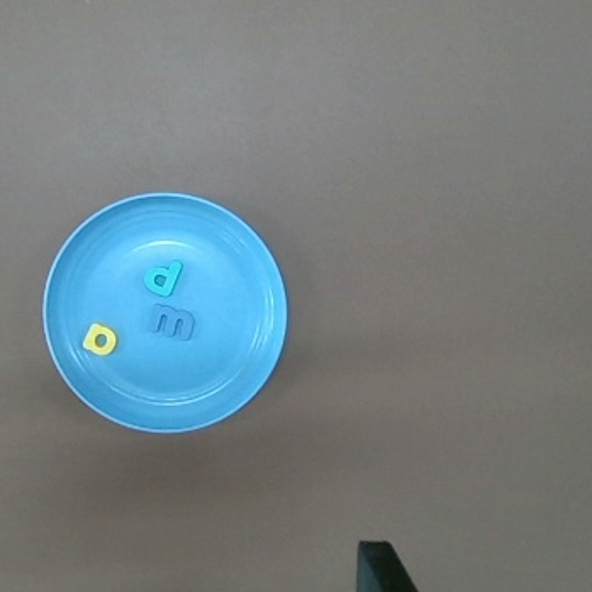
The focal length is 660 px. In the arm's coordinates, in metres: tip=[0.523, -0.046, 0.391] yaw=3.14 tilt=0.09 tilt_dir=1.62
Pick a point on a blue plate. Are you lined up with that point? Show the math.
Blue plate: pixel (165, 312)
Going straight down, the gripper lands at: (192, 299)
Offset right in the image ≈ -0.023 m
Offset up in the image ≈ -0.010 m
Image right, in the arm's axes = (cos(yaw), sin(yaw)) = (cos(3.14), sin(3.14)) = (-1.000, 0.002)
Image up, in the arm's axes = (-sin(yaw), cos(yaw)) = (-0.002, -1.000)
Move = offset right · image right + offset up · image up = -0.023 · (-1.000, 0.002) + (-0.010) · (-0.002, -1.000) = (0.023, 0.010) m
Goal = tip + move = (0.523, -0.046) + (0.023, 0.010) = (0.546, -0.036) m
Length of the move = √(0.023² + 0.010²) = 0.025 m
Lined up (within 0.02 m)? 0.025 ≥ 0.02, so no
